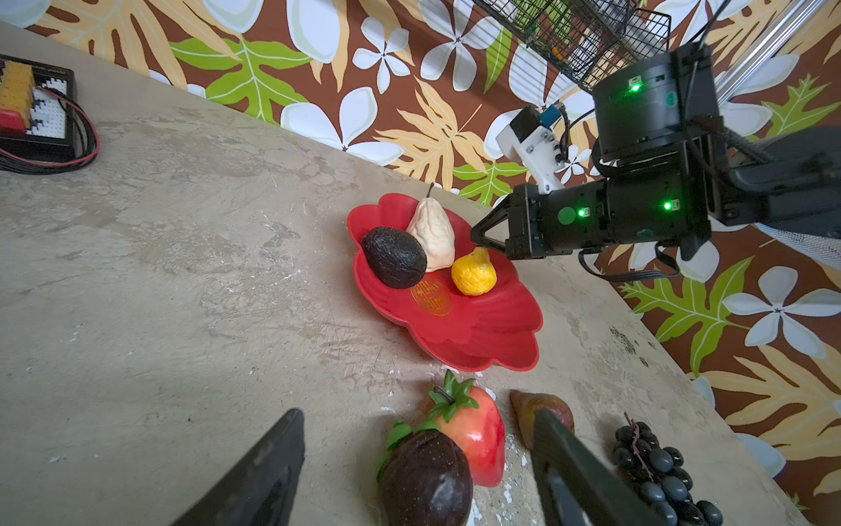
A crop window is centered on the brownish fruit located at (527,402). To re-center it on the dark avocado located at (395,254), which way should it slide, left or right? left
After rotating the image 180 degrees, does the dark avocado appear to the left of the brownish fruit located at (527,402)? no
